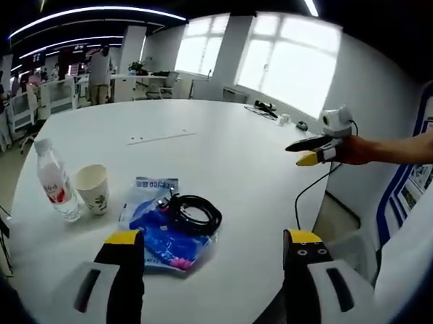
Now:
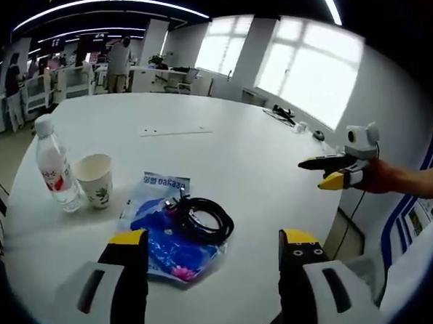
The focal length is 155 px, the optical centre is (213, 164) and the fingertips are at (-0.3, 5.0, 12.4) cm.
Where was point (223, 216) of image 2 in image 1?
[211, 209]
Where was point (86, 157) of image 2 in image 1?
[82, 168]
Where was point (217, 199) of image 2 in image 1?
[204, 195]
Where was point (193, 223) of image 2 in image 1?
[185, 218]
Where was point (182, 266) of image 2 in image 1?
[179, 257]
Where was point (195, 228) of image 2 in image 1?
[187, 222]
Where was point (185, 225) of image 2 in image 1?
[178, 220]
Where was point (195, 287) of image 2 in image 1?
[193, 275]
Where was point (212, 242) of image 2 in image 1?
[203, 233]
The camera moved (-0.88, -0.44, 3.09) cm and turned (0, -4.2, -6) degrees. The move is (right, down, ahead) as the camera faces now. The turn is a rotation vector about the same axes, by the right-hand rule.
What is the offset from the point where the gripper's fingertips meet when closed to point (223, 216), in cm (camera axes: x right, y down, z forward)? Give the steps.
Same point in image 1: (211, 209)
Lens distortion: small
With the camera's turn undone = (211, 209) rotated by (0, 4.2, 6) degrees = (218, 209)
Disparity in y = 209 - 216 = -7 px, too small to triangulate
Depth ~ 28.9 cm
Right of the camera ~ 1.9 cm
Down from the camera ~ 10.0 cm
From the fingertips = (right, down, depth) - fingertips = (1.9, 10.0, 28.9) - (-0.3, 5.0, 12.4) = (2.2, 5.0, 16.5) cm
Between the fingers? no
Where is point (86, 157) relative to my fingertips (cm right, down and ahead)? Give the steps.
Same point in image 1: (82, 168)
Lens distortion: too large to triangulate
Depth ~ 20.1 cm
Right of the camera ~ -22.1 cm
Down from the camera ~ -1.3 cm
From the fingertips = (right, down, depth) - fingertips = (-22.1, -1.3, 20.1) - (-0.3, 5.0, 12.4) = (-21.8, -6.3, 7.7) cm
Between the fingers? no
